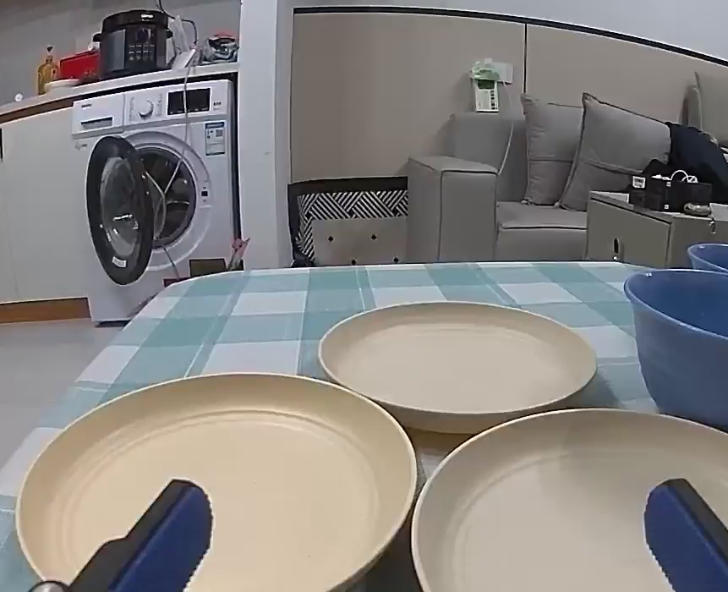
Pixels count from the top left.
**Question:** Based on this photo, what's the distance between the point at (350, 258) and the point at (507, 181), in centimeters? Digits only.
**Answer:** 77.5

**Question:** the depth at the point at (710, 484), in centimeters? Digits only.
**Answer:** 21.2

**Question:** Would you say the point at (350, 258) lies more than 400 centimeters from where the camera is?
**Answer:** No.

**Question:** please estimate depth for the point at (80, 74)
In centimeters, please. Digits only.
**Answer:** 191.4

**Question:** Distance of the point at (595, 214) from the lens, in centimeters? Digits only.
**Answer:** 130.6

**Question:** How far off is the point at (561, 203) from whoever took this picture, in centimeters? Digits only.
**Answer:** 193.0

